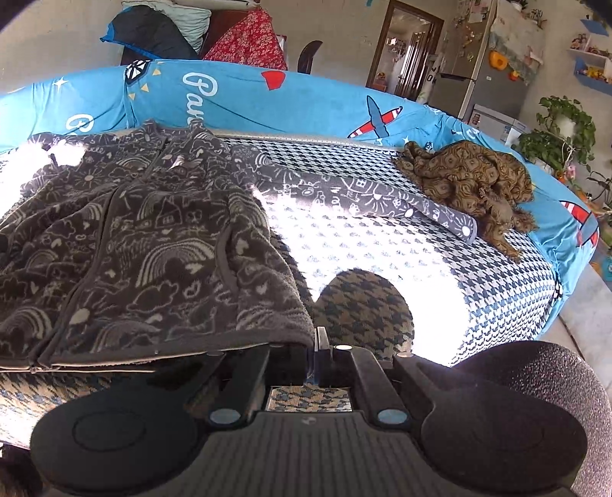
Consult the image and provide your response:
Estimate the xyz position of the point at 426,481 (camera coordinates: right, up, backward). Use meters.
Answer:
(0.021, -0.039, -0.037)

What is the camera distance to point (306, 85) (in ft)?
1.993

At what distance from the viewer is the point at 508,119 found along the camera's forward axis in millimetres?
1318

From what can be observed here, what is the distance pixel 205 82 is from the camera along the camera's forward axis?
1.695ft

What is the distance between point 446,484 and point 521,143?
1921 millimetres

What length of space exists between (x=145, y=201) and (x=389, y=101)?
71.7 cm

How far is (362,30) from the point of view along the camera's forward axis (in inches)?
112.94

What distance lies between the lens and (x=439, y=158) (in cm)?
57.1

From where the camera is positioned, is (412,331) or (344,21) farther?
(344,21)

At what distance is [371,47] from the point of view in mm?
3046

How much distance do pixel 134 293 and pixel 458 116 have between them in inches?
92.99

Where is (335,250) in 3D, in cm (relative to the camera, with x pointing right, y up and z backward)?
(3.3, 1.8, -33.7)

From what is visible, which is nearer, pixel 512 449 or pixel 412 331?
pixel 512 449

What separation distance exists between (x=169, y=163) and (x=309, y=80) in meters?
0.423

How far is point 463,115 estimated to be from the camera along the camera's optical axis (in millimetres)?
1755

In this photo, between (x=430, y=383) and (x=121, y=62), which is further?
(x=121, y=62)

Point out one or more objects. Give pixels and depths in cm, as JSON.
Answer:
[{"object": "dark patterned fleece jacket", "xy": [126, 245], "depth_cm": 23.6}, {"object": "houndstooth cover", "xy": [440, 268], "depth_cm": 35.7}]

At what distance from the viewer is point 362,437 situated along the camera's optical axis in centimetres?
5.1
